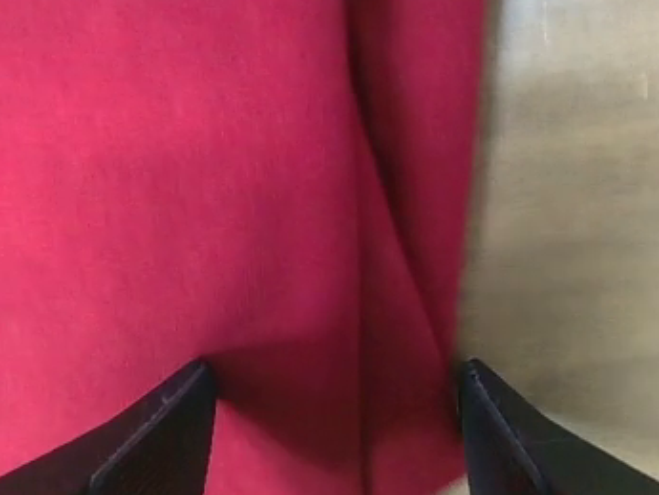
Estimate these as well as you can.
Question: is the spot at (405, 226) closer than 0.07 m to the camera
(yes/no)
Answer: no

Question: Depth-wise, the spot at (654, 21) or the spot at (446, 409): which comes first?
Answer: spot at (654, 21)

Question: Seen from the camera, which is farther off, the spot at (33, 278) or the spot at (478, 329)?
Answer: spot at (33, 278)

